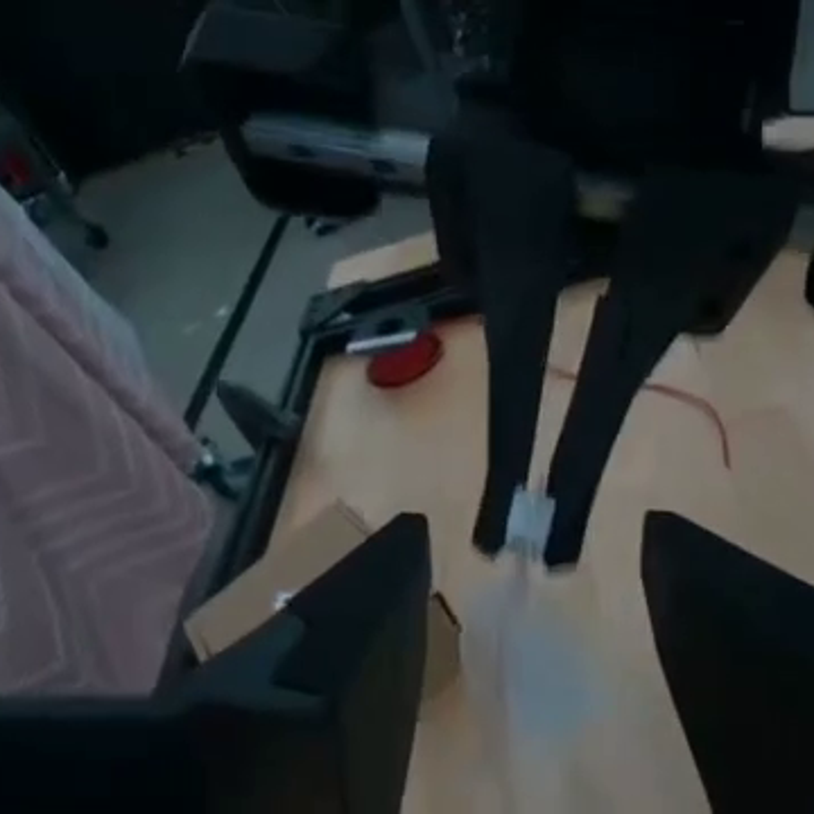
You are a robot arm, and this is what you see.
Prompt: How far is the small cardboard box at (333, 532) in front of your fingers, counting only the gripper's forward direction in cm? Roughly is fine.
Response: 25 cm.

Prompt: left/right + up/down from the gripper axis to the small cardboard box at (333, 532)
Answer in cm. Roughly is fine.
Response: Left: 9 cm, down: 14 cm.

